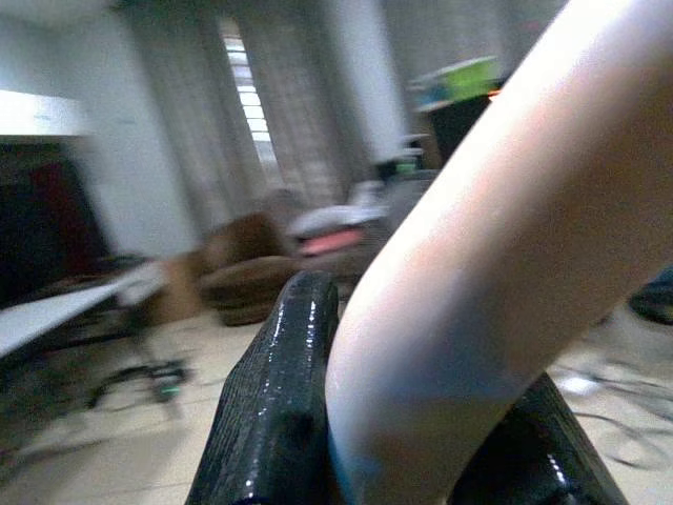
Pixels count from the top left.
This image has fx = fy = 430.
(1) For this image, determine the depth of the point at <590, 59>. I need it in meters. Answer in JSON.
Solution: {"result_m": 0.051}
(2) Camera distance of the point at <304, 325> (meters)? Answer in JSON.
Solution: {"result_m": 0.068}
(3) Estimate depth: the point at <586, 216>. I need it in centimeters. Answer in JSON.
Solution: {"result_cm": 5.2}
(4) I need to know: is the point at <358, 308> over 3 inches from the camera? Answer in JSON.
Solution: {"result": false}
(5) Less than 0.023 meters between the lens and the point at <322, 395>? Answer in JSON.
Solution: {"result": false}
